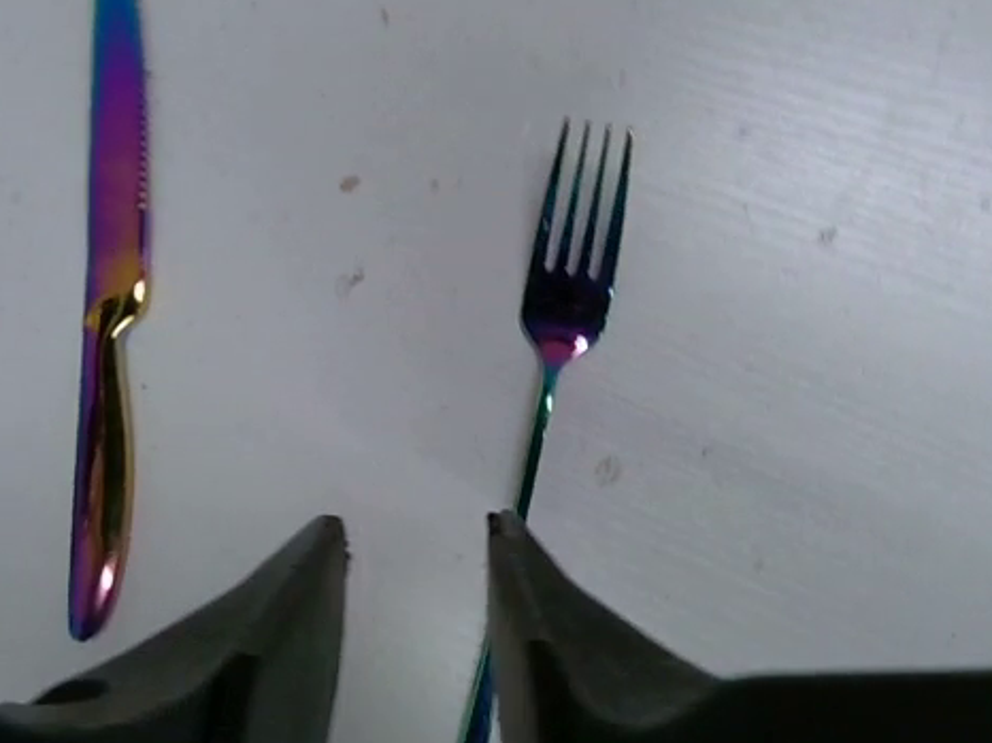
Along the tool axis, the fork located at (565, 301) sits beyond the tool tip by 3.6 in.
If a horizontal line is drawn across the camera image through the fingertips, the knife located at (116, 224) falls above it.
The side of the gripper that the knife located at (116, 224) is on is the left.
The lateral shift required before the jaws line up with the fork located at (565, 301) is 1.5 in to the right.
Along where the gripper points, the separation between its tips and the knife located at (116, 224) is 4.8 in.
